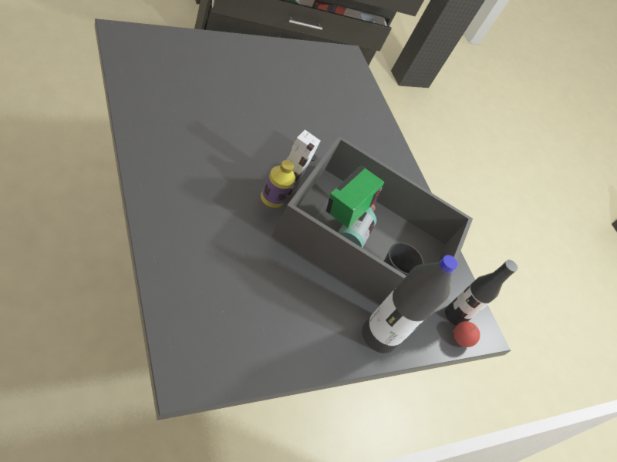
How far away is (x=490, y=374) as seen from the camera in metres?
2.27

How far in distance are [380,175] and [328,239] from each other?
0.29 meters

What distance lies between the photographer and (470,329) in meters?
1.34

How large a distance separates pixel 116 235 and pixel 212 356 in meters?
1.07

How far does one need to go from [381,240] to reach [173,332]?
588 mm

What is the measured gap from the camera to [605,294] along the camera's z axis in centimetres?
277.6

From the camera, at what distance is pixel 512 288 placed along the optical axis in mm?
2587

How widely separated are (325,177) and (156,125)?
1.478 ft

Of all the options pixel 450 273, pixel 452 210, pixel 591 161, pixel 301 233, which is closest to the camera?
pixel 450 273

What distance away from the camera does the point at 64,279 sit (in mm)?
1904

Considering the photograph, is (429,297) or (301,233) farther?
(301,233)

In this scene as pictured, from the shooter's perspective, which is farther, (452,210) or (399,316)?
(452,210)

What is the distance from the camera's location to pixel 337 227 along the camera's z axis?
1.46 m

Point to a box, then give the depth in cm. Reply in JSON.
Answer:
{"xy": [301, 155], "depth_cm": 135.7}

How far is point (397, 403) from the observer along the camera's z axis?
2.05 m

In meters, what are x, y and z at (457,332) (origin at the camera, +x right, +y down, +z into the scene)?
(0.347, 0.236, 1.349)

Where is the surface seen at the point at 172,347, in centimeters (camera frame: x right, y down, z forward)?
(-26.5, 22.8, 113.1)

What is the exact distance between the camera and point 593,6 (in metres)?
4.89
